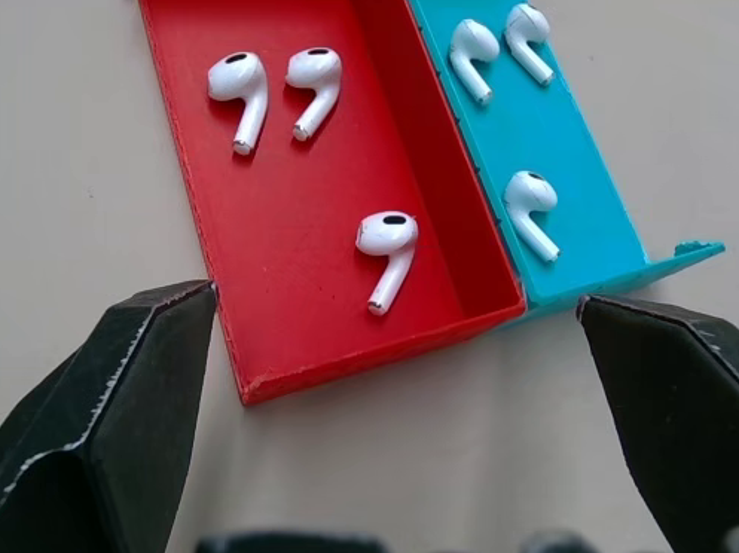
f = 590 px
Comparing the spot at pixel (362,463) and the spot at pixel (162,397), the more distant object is the spot at pixel (362,463).
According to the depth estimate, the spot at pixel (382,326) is 17 centimetres from the camera.
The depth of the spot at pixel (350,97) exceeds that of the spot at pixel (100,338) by 12 centimetres.
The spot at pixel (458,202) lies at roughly 17 centimetres from the camera.
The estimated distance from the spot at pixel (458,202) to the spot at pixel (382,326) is 4 centimetres.
